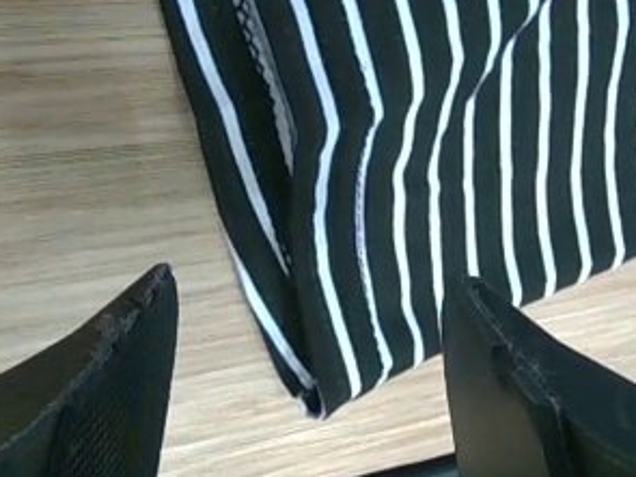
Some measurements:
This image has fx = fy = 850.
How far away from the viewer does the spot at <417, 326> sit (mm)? 199
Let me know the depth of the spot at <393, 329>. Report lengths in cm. 19.6
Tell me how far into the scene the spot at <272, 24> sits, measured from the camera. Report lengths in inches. 6.0
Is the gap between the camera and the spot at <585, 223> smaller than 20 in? Yes
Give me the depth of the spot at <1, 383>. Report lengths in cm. 9.5
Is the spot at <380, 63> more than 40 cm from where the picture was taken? No
